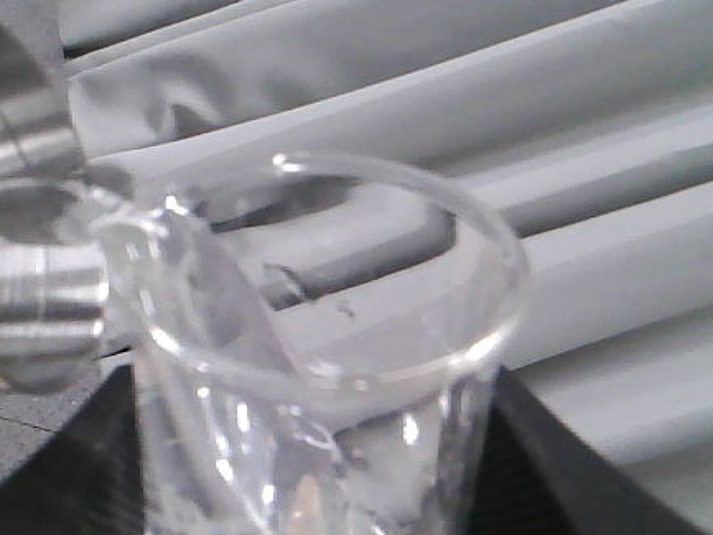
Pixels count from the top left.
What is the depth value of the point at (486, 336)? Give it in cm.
22.4 cm
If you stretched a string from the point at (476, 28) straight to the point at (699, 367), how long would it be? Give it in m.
0.327 m
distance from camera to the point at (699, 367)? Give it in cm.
56.6 cm
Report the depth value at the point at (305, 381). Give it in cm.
7.7 cm
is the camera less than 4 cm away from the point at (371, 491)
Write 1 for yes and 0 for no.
0
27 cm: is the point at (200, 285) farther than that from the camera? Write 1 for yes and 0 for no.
0
